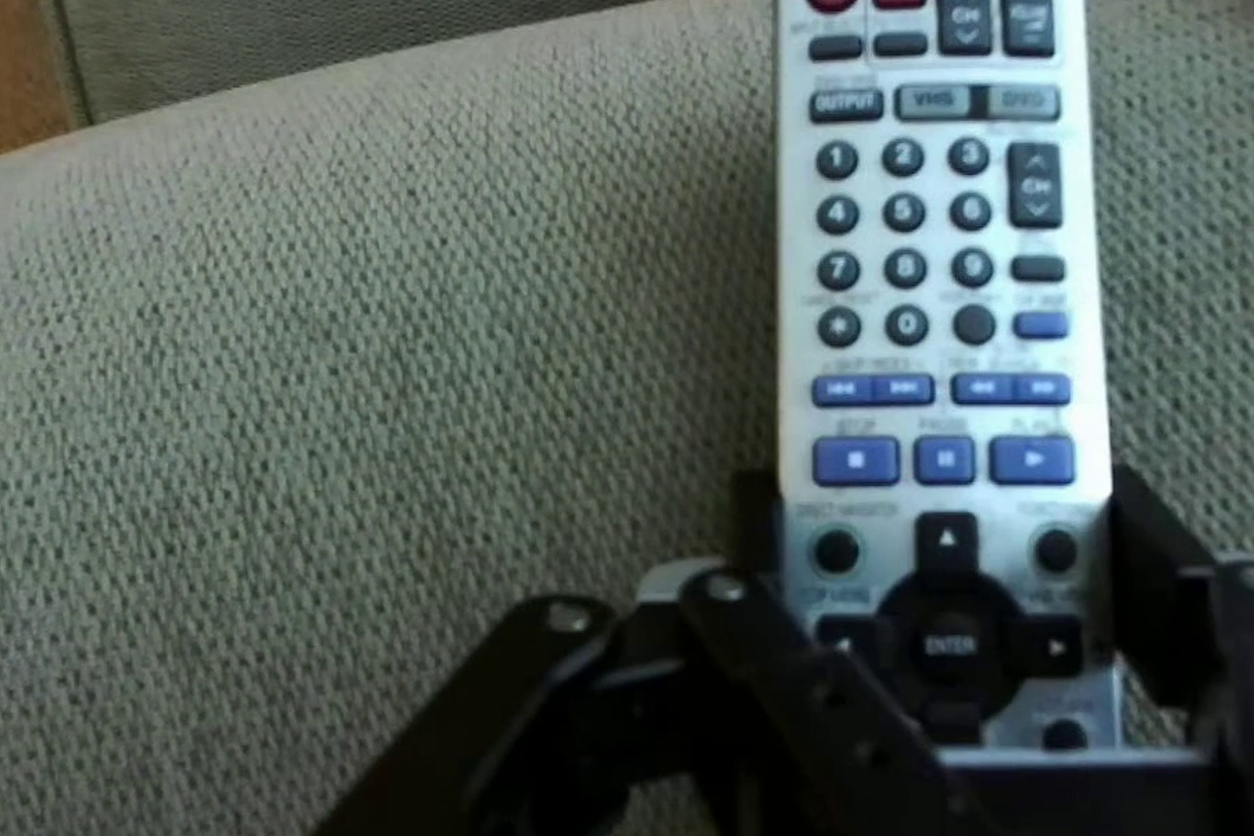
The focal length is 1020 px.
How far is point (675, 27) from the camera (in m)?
0.212
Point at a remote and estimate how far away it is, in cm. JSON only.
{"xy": [940, 315], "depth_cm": 15.4}
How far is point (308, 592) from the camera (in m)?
0.169
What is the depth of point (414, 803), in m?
0.088
